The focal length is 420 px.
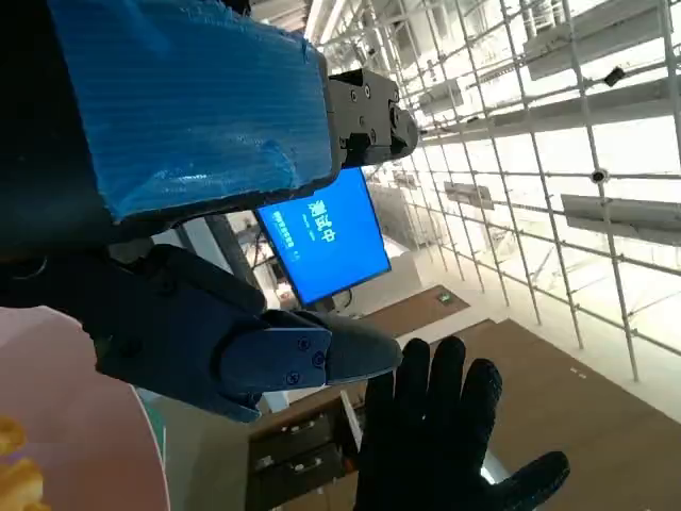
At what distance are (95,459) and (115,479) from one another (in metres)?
0.020

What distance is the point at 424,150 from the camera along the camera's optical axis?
4.913 meters

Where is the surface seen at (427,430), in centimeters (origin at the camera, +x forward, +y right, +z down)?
(27.6, 5.8, 11.4)

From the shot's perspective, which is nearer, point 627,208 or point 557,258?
point 627,208

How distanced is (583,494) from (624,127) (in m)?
2.052

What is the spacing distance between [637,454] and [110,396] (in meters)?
2.711

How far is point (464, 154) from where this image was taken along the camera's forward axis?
13.897 feet

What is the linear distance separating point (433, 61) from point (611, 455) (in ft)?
11.878

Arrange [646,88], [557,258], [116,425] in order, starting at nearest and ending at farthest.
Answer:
[116,425] < [646,88] < [557,258]

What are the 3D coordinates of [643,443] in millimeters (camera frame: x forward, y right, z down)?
(2208, 1625, 989)

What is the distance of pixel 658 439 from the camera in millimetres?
2203

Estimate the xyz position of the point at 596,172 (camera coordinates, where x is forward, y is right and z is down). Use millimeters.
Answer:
(2694, 1675, -555)

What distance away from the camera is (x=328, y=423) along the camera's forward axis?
3154 millimetres

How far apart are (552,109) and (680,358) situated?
1863 mm

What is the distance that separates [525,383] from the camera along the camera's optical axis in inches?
114.11

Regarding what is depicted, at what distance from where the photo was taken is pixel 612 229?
280.2cm

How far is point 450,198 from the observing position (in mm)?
4749

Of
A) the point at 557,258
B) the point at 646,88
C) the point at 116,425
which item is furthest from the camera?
the point at 557,258

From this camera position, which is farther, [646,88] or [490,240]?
[490,240]

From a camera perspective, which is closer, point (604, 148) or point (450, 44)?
point (604, 148)

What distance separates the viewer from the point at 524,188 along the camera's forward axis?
357.7cm

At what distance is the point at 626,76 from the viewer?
226.7 centimetres

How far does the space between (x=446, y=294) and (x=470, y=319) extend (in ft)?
2.134
